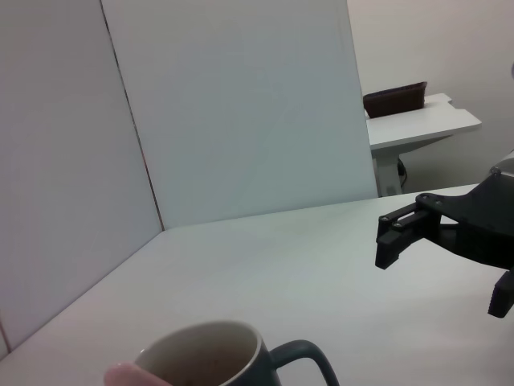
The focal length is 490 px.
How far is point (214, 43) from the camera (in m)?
0.793
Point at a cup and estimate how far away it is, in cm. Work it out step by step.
Pixel: (217, 353)
Edge pixels: (140, 353), (323, 353)
Apparent size = 323 - 140 = 183 px
Actual size: about 10.7 cm
Distance from the camera = focal length * actual size / apparent size = 490 * 10.7 / 183 = 28.7 cm
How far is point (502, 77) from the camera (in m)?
2.063
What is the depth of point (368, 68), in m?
2.180
